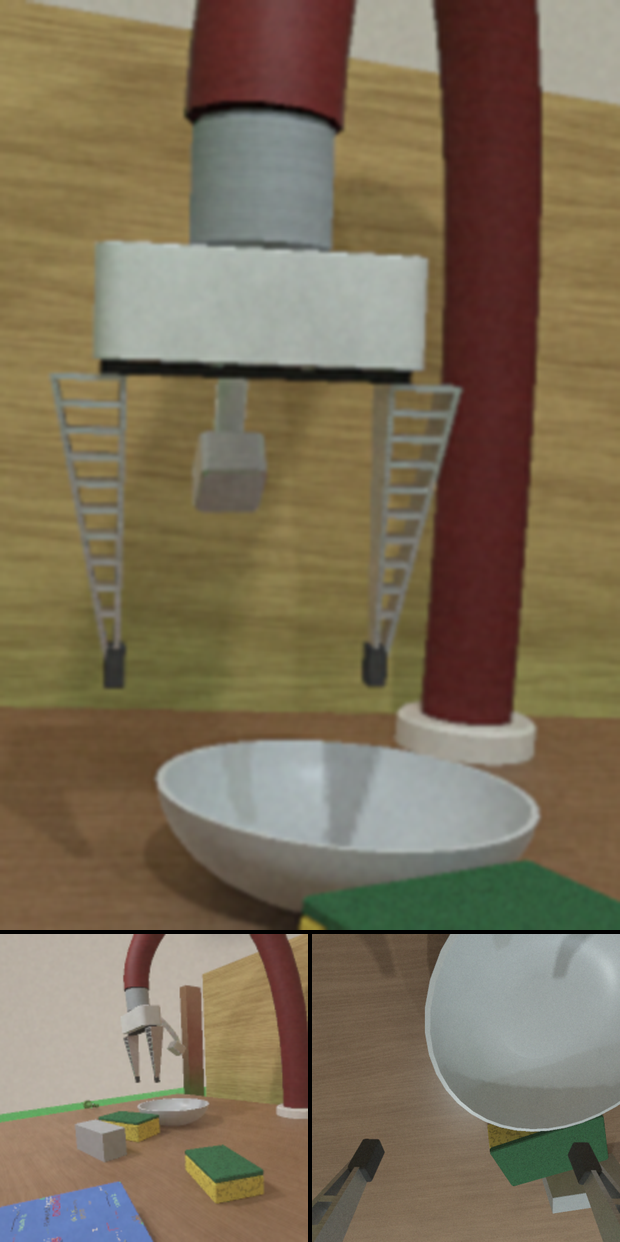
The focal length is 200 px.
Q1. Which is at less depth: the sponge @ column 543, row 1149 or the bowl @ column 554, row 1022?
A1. bowl

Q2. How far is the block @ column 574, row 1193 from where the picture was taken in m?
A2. 0.228

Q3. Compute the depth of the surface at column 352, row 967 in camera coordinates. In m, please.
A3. 0.143

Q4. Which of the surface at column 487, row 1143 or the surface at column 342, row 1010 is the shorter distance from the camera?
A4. surface at column 342, row 1010

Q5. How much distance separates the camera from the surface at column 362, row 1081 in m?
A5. 0.195

